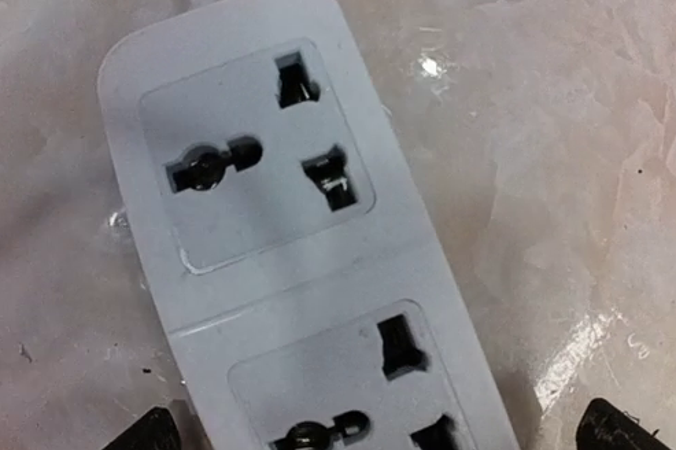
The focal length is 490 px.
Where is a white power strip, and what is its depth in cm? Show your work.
Position in the image: (320, 331)
Edges: (170, 342), (436, 238)
Apparent size = √((436 − 170)² + (342 − 238)²) = 286 px
Real size ≈ 5.0 cm
Depth = focal length × real size / apparent size = 490 × 5.0 / 286 = 8.6 cm
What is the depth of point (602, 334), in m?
0.113
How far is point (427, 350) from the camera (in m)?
0.081
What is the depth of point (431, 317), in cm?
8.2
